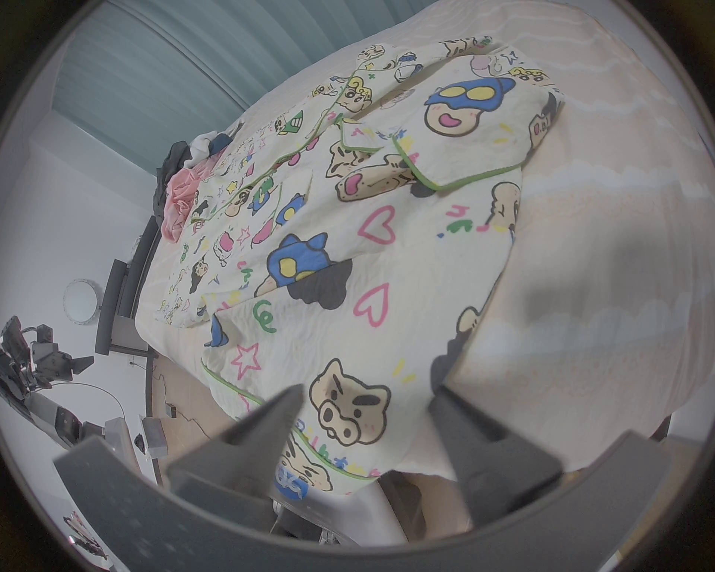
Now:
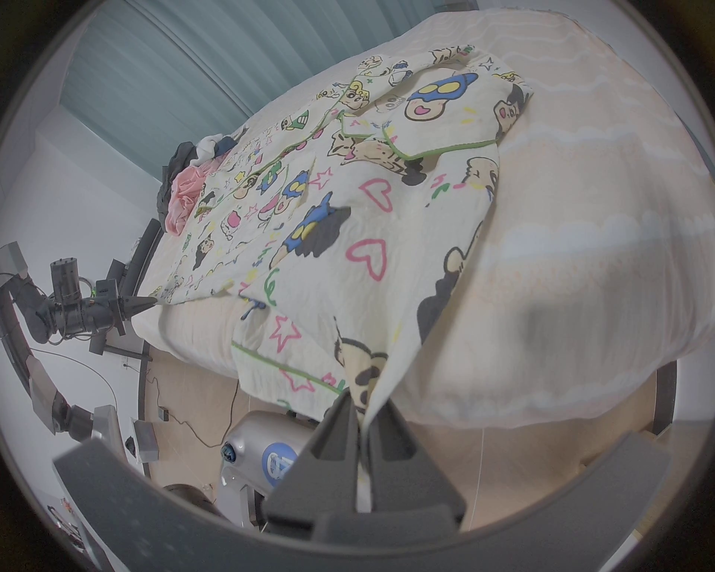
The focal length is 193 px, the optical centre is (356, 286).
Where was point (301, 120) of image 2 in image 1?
[294, 123]
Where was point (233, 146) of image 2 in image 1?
[228, 144]
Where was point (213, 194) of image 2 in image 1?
[207, 204]
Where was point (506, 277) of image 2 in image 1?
[524, 375]
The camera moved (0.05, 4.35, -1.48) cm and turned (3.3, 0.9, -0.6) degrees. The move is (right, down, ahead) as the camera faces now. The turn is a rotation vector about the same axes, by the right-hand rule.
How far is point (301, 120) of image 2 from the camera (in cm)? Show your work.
Same point in image 1: (294, 123)
Lens distortion: too large to triangulate
Estimated depth ≈ 23.1 cm
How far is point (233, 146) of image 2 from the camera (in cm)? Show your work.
Same point in image 1: (228, 144)
Lens distortion: too large to triangulate
Estimated depth ≈ 58.3 cm
